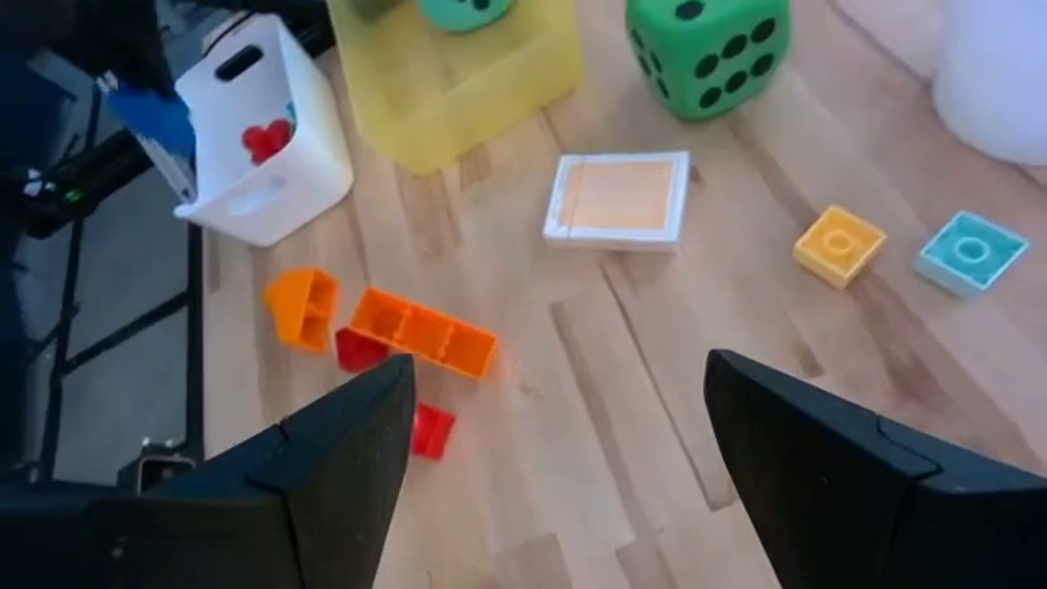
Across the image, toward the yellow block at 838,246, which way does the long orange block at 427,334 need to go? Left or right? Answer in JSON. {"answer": "right"}
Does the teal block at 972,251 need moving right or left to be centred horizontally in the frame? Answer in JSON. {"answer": "left"}
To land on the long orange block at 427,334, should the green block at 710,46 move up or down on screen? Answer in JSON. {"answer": "down"}
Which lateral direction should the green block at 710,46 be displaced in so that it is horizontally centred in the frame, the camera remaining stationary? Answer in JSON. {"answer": "left"}
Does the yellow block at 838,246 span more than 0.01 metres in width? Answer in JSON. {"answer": true}
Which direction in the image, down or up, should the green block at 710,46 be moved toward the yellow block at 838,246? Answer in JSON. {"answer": "down"}
